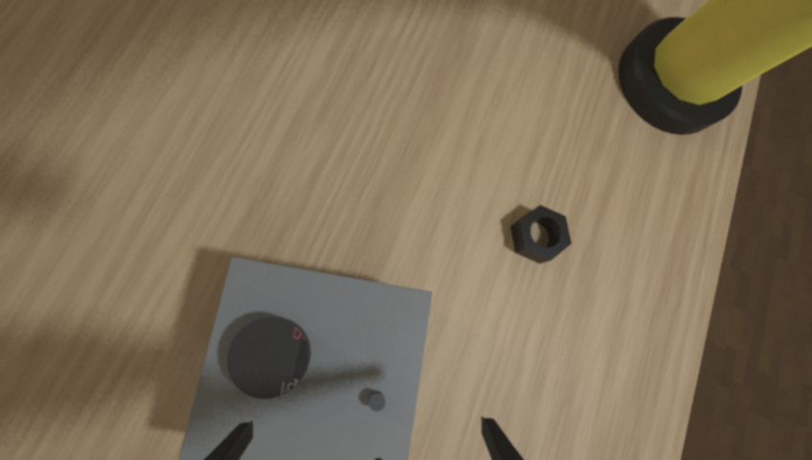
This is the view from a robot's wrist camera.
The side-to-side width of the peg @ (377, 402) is 8 mm.
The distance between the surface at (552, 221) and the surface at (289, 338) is 181 mm.
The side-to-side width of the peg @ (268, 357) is 34 mm.
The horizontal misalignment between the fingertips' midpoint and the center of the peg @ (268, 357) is 46 mm.
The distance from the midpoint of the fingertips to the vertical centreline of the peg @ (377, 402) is 6 mm.
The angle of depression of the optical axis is 76°.
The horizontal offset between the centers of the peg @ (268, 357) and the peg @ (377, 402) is 52 mm.
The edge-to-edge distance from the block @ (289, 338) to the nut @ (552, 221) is 75 mm.
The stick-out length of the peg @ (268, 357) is 12 mm.
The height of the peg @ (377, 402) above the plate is 8 mm.
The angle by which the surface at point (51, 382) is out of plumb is 90°.
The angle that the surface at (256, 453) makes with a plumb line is 90°.
